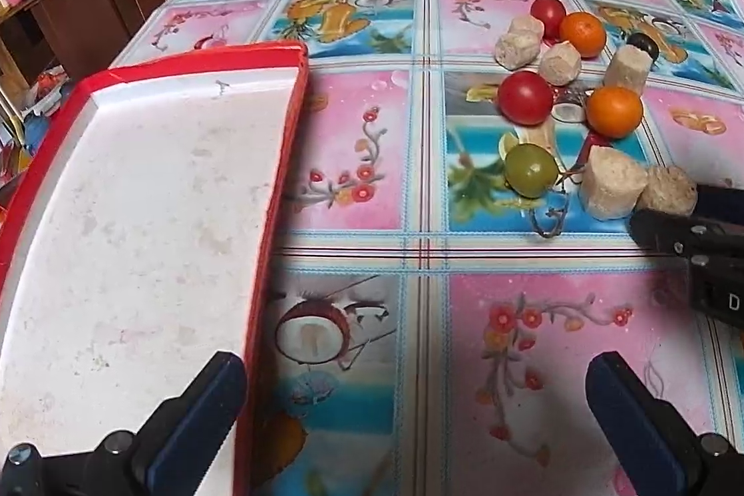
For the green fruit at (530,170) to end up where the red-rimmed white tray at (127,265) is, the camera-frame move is 0.207 metres to the left, 0.047 metres down and 0.007 metres back.
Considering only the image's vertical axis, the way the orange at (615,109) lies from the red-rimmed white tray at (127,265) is up.
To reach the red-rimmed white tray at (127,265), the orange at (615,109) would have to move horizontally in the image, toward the left.
